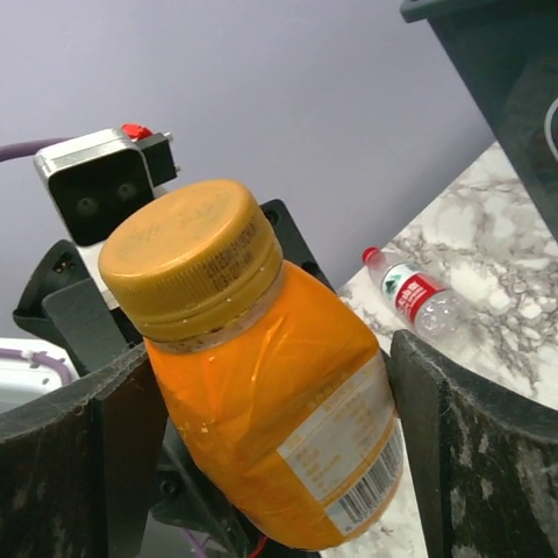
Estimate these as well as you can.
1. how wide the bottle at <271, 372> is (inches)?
Around 2.0 inches
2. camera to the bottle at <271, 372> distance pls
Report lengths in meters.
Around 0.099 meters
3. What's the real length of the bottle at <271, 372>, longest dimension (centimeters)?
Around 10.9 centimeters
